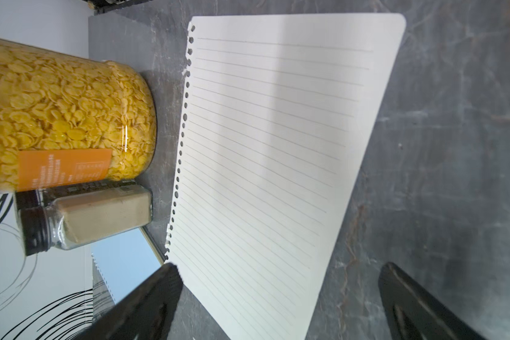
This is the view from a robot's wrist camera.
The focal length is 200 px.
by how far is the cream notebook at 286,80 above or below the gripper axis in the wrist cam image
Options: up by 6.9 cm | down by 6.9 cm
up by 6.9 cm

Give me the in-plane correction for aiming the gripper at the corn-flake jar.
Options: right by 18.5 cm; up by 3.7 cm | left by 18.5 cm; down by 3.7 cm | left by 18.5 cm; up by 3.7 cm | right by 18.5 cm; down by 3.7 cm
left by 18.5 cm; up by 3.7 cm

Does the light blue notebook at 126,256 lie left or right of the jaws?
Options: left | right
left

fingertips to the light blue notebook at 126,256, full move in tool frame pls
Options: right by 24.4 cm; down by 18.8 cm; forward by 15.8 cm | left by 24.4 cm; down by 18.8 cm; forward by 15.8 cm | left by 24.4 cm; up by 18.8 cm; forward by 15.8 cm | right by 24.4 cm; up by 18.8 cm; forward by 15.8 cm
left by 24.4 cm; down by 18.8 cm; forward by 15.8 cm

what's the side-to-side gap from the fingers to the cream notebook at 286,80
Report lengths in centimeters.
Right by 0.4 cm

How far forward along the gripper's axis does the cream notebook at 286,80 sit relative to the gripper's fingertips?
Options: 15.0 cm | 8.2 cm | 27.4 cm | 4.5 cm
8.2 cm

